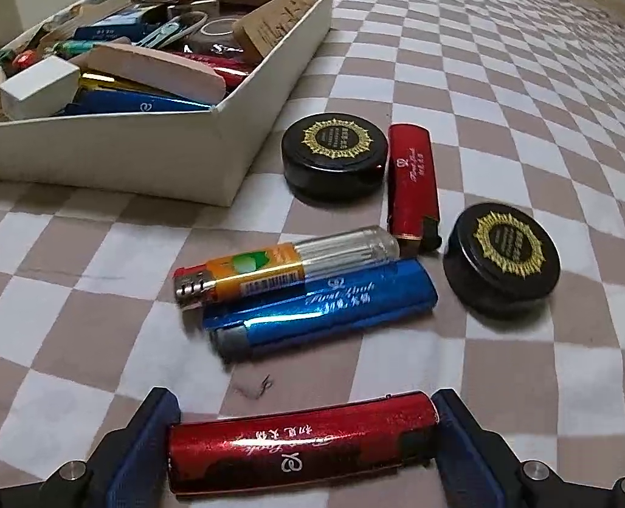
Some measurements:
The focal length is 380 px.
Between the glossy red lighter seen at column 301, row 452 and pixel column 335, row 268, the one that lies farther from the camera is pixel column 335, row 268.
Between the blue lighter seen at column 326, row 312 and pixel column 121, row 45, the one that lies farther from the camera is pixel column 121, row 45.
Between the orange label seen at column 283, row 267 and pixel column 158, row 400, the one that lies farther from the camera is the orange label seen at column 283, row 267.
Between pixel column 510, row 345 and pixel column 391, row 104, the one that lies farther from the camera is pixel column 391, row 104.
Between pixel column 160, row 157 and pixel column 115, row 18, the one that lies farther from the camera is pixel column 115, row 18.
The vector from the blue lighter seen at column 326, row 312 to the orange label seen at column 283, row 267 has a length of 2 cm.
The direct distance between pixel column 335, row 268 and pixel column 160, row 157 works out to 9 cm.
The actual distance between the glossy red lighter seen at column 301, row 452 and pixel column 391, row 104 is close to 20 cm.
